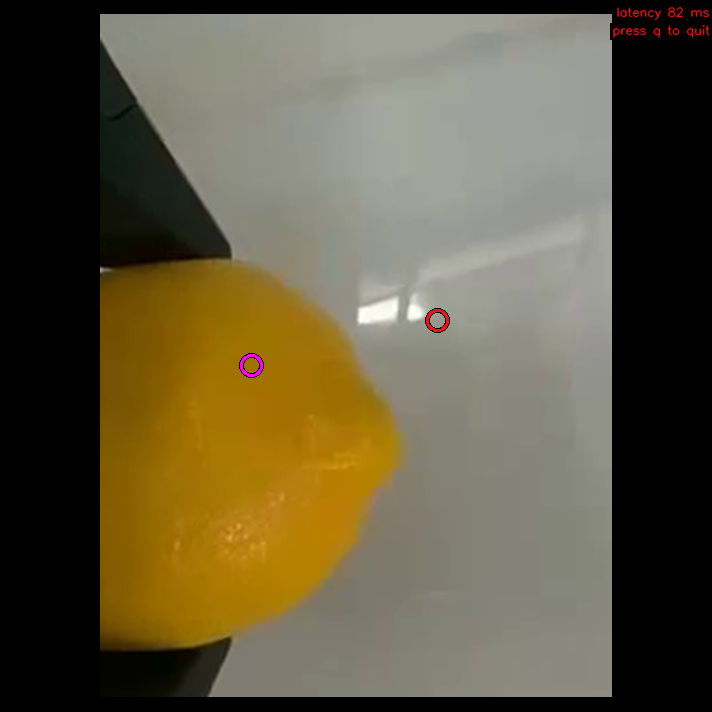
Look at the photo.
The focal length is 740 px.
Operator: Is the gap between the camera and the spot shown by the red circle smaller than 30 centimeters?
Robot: Yes
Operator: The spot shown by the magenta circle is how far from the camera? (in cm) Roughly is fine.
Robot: 8 centimeters
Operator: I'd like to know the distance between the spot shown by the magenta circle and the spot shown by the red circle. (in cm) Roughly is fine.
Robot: 6 centimeters
